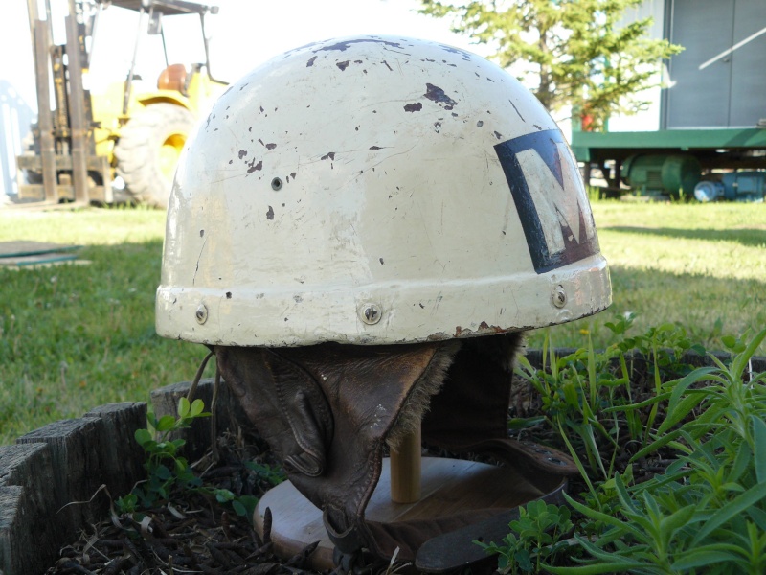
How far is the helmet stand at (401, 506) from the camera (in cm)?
63.2
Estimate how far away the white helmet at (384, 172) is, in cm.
48.8
